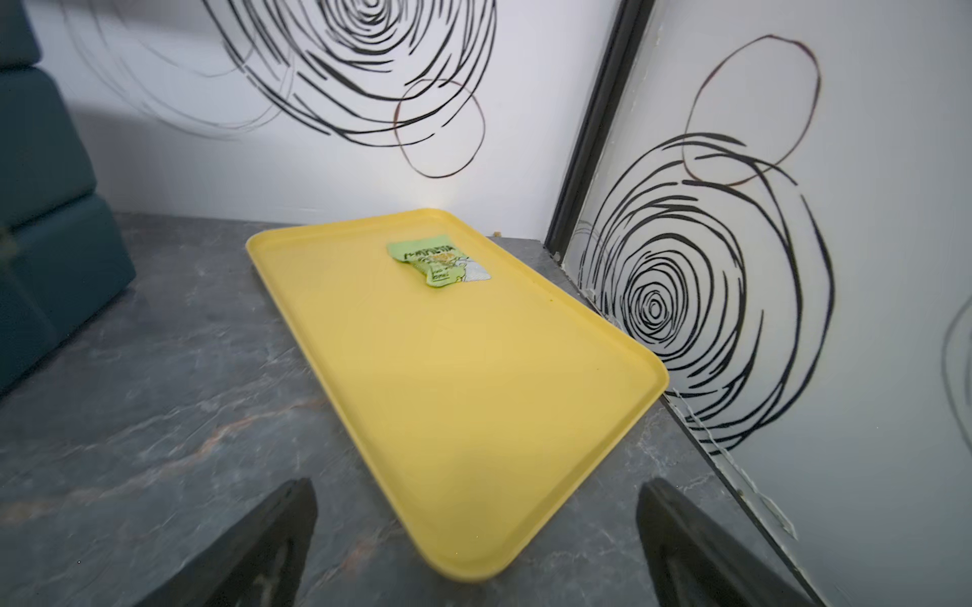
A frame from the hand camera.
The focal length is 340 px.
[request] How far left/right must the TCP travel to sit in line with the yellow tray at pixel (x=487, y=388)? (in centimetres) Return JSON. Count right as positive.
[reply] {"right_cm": 0.8}
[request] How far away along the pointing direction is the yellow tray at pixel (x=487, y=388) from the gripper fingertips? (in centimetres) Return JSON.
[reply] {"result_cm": 15.5}
